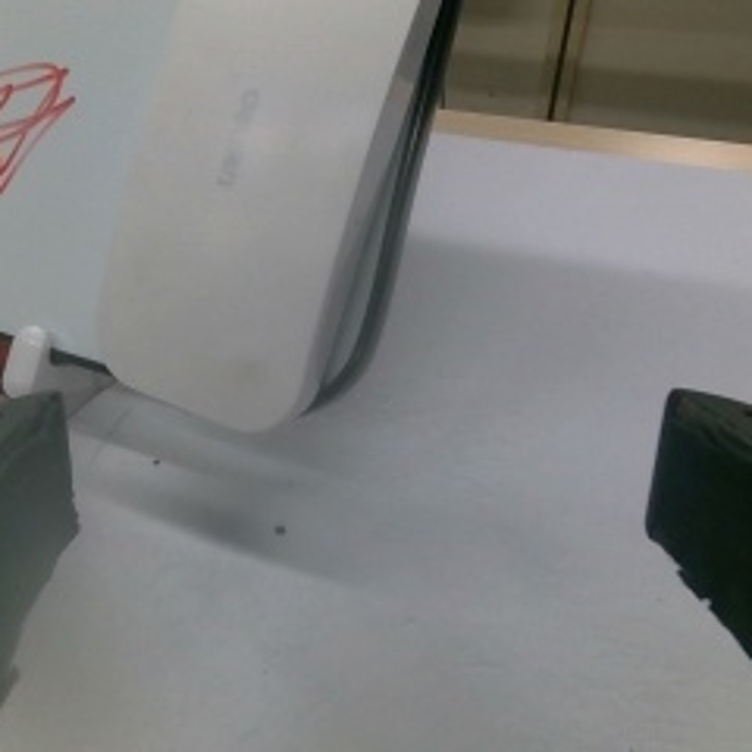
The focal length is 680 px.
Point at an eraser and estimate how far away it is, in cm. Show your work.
Pixel: (264, 202)
Opposite edges: (134, 163), (371, 222)
Size in pixels = √((371 - 134)² + (222 - 163)²) = 244 px
True size ≈ 5.9 cm
Depth = focal length · true size / size in pixels = 680 · 5.9 / 244 = 16.4 cm
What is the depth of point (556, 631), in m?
0.159
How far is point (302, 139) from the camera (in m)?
0.151
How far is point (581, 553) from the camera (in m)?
0.176
